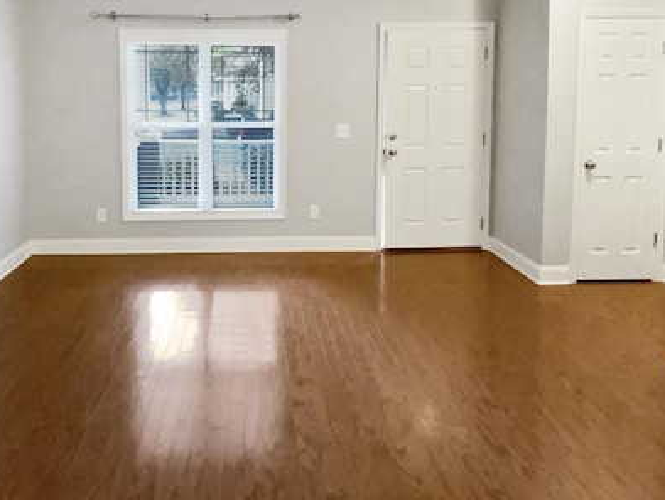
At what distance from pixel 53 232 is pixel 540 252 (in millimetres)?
4096

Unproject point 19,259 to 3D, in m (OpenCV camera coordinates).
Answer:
(-2.62, 0.08, 6.40)

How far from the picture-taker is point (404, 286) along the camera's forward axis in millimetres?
5872

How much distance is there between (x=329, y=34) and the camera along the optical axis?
6798 millimetres

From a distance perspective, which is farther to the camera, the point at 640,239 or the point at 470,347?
the point at 640,239

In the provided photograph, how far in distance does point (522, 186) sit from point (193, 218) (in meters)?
2.81

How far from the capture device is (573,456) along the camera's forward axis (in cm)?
314

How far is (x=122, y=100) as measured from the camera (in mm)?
6657

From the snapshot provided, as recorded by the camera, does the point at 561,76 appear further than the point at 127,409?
Yes

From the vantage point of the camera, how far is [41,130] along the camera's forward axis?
21.7ft

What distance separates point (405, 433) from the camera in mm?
3300

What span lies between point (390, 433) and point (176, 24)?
4567 mm

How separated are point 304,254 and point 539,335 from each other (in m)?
2.71

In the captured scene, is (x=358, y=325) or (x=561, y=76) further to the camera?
(x=561, y=76)

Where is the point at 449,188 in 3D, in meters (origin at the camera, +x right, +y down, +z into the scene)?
(1.04, -0.55, 7.11)

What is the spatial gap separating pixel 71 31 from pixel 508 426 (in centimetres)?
505

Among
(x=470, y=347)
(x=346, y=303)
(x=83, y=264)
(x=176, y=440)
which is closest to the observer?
(x=176, y=440)

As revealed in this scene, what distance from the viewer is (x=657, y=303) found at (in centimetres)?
550

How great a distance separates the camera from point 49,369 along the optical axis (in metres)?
3.96

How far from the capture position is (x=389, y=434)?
328 cm

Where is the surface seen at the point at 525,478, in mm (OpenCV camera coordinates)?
(699, 831, 2938)

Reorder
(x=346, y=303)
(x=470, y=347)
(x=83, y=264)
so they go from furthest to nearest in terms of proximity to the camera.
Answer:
(x=83, y=264)
(x=346, y=303)
(x=470, y=347)

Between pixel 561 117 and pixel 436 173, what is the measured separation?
4.81 ft
